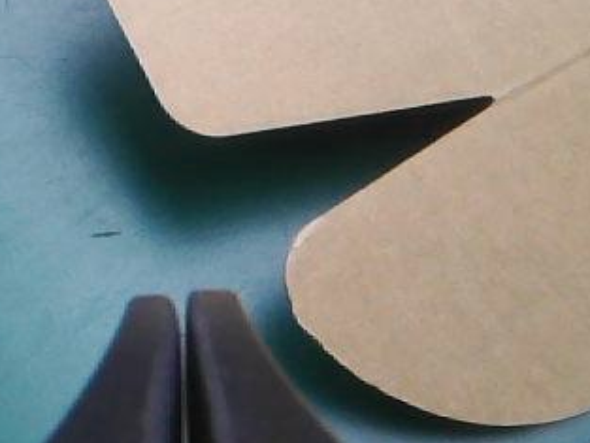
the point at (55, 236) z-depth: 31 centimetres.
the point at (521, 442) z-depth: 32 centimetres.
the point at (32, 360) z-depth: 29 centimetres.
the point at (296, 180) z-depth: 33 centimetres.
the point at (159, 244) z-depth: 31 centimetres.
